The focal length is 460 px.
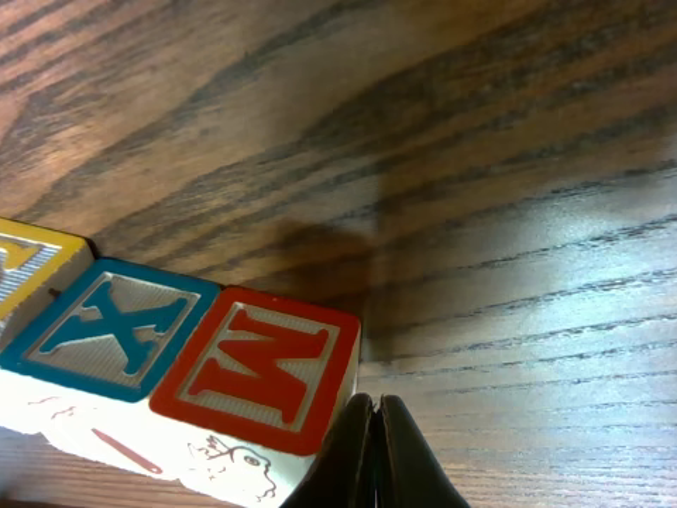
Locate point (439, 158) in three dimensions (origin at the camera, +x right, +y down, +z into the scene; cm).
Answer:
(1.5, -1.4, 6.6)

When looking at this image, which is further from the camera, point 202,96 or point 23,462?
point 23,462

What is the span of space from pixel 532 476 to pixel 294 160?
0.333 feet

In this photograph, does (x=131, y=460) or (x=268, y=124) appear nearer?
(x=268, y=124)

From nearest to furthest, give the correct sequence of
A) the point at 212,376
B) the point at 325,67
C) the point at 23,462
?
1. the point at 325,67
2. the point at 212,376
3. the point at 23,462

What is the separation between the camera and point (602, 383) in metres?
0.09

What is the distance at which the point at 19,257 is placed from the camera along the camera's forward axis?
0.316 feet

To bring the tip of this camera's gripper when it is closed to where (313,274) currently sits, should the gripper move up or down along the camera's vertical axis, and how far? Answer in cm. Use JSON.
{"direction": "up", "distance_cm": 3.1}

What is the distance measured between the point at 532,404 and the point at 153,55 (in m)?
0.10

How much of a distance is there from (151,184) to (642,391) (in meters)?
0.10

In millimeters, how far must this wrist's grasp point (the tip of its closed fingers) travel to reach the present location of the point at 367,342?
16

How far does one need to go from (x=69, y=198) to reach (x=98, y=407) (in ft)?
0.13

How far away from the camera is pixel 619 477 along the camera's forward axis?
10.5 centimetres

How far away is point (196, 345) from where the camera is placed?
8.7 cm

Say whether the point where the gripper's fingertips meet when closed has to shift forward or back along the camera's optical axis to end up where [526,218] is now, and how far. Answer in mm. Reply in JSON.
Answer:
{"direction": "back", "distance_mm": 27}

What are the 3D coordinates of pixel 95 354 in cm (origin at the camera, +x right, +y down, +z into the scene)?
(-4.4, 1.8, 8.6)

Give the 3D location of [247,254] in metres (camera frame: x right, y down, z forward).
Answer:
(-0.017, 0.000, 0.090)

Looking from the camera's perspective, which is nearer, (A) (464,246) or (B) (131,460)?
(A) (464,246)

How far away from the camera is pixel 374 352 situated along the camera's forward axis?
0.10m

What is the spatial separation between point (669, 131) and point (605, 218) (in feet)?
0.05

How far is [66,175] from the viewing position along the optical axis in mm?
90

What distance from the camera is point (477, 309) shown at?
82 mm

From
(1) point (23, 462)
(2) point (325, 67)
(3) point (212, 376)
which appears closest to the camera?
(2) point (325, 67)

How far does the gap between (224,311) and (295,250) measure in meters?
0.02

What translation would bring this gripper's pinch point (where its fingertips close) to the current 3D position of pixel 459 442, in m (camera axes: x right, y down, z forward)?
(0.023, 0.013, 0.019)

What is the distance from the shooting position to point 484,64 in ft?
0.18

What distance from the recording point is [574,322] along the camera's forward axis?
0.08 m
